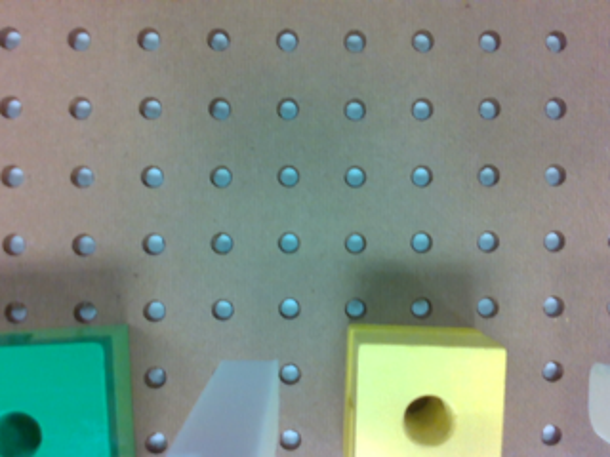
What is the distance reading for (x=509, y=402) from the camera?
22.7cm

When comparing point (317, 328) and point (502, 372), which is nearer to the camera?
point (502, 372)

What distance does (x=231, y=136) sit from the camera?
0.219 meters

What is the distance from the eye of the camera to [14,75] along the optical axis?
21.5cm

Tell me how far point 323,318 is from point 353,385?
3.0 centimetres

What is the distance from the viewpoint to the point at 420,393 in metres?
0.194

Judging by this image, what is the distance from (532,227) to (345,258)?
0.237 ft

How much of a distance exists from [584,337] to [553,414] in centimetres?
3.2

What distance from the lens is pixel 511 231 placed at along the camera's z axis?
224 millimetres

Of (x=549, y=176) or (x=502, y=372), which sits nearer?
(x=502, y=372)

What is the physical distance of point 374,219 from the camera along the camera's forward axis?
0.222m

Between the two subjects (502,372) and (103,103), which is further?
(103,103)

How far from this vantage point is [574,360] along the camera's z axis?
0.745ft

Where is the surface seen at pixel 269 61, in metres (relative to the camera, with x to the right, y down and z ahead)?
(-0.014, -0.062, 0.218)

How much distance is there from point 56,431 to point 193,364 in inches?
2.00

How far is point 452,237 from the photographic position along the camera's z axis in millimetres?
223

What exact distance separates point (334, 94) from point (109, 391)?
0.131m

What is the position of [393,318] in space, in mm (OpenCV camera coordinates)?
(33, 35, 223)

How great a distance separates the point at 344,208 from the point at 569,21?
4.34 inches

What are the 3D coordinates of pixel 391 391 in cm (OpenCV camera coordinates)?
(2.8, 5.4, 19.3)

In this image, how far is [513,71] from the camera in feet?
0.728
